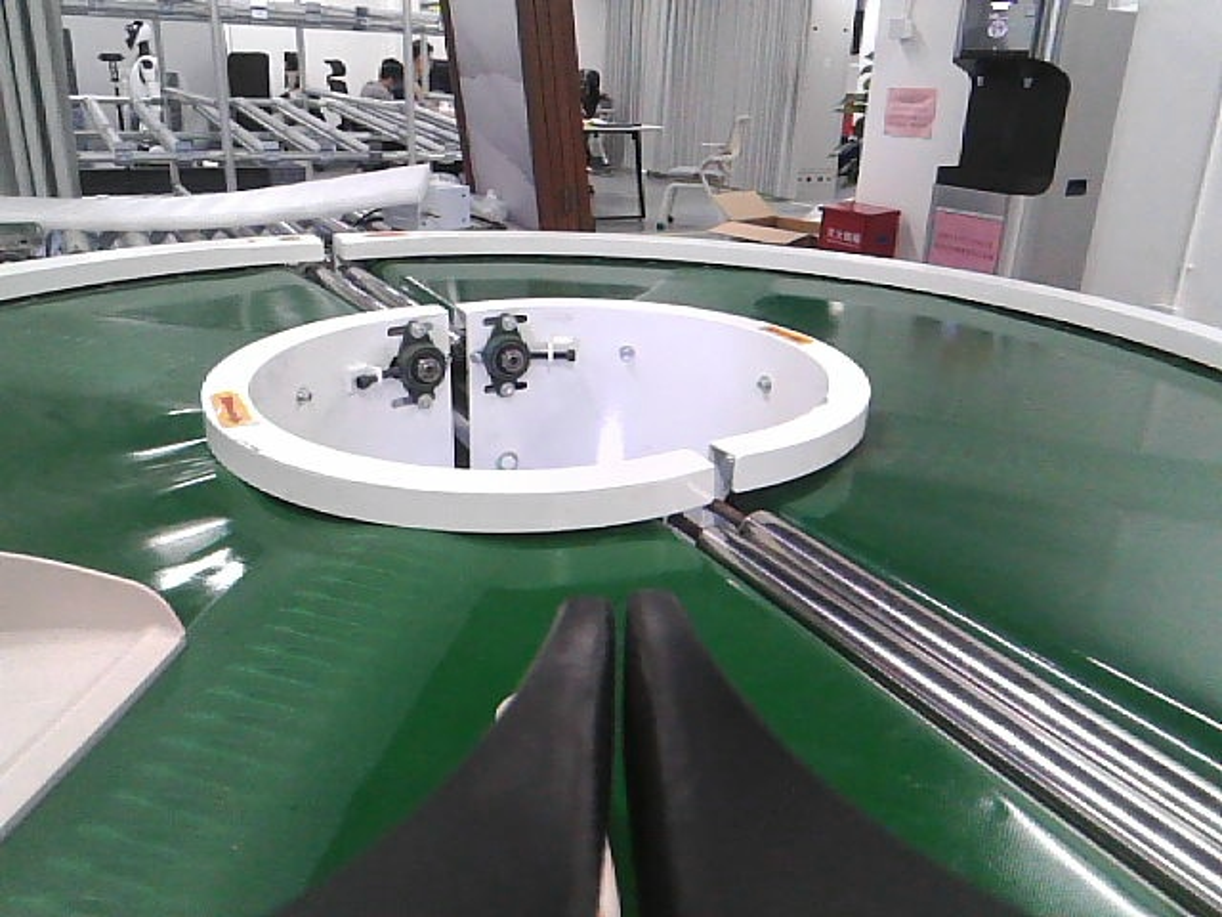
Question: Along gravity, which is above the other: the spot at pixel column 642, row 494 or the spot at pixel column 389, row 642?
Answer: the spot at pixel column 642, row 494

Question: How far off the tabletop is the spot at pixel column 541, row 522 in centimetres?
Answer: approx. 1.5 cm

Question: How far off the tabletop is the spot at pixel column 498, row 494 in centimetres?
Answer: approx. 3.7 cm

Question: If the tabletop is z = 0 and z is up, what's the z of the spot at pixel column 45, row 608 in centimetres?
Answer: approx. 2.0 cm

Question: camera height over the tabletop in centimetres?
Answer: approx. 31.5 cm

